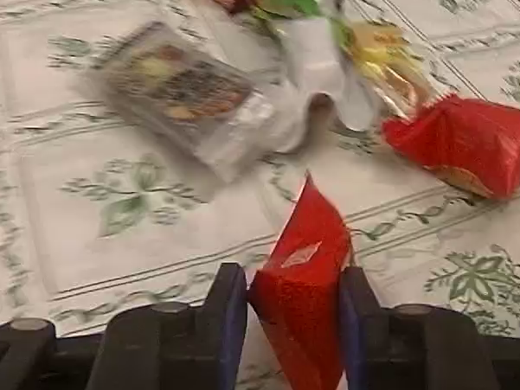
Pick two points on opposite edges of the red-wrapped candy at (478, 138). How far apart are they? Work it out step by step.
Real size ≈ 3.4 cm
Edges: (464, 188), (489, 102)
Size in pixels = √((489 - 464)² + (188 - 102)²) = 90 px
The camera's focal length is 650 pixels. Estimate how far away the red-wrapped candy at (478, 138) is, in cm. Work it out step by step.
Depth = focal length · real size / size in pixels = 650 · 3.4 / 90 = 24.6 cm
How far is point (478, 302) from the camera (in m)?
0.21
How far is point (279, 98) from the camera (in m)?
0.24
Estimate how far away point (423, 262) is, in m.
0.22
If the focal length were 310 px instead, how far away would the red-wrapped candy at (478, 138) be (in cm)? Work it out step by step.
Depth = focal length · real size / size in pixels = 310 · 3.4 / 90 = 11.7 cm
